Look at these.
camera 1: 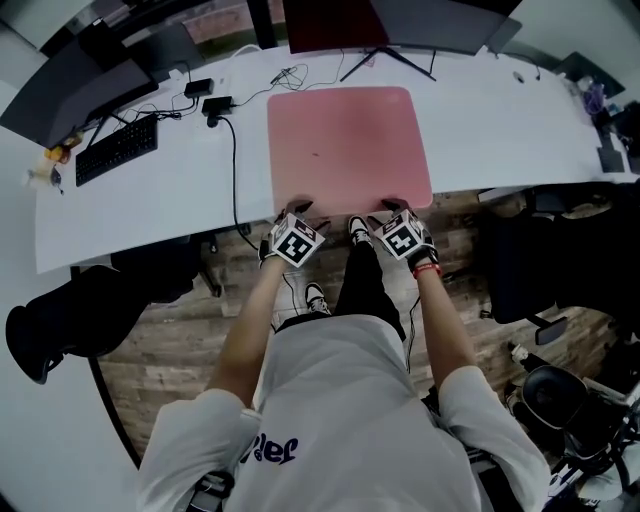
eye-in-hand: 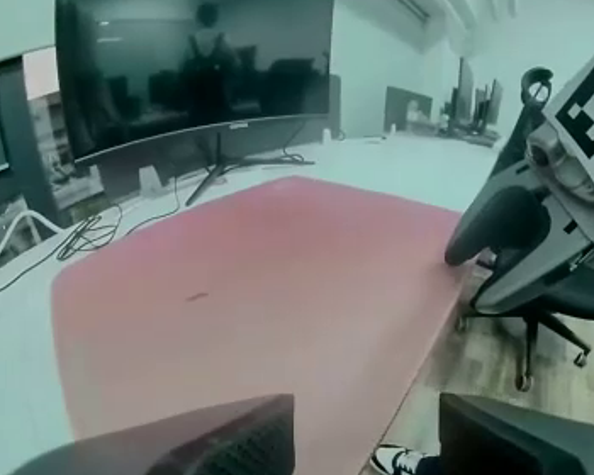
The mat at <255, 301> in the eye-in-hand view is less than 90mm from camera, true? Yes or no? No.
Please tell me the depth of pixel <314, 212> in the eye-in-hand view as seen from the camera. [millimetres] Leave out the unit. 362
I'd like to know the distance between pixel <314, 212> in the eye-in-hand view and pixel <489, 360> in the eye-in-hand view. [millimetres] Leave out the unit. 1063
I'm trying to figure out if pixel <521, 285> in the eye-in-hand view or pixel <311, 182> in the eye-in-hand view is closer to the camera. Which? pixel <521, 285> in the eye-in-hand view
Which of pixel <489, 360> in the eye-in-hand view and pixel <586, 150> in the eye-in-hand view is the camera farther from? pixel <489, 360> in the eye-in-hand view
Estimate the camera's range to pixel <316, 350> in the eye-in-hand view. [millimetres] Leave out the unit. 161
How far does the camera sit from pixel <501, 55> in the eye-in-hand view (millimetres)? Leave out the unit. 1981
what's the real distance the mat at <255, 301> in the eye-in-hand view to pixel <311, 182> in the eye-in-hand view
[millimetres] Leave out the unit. 336
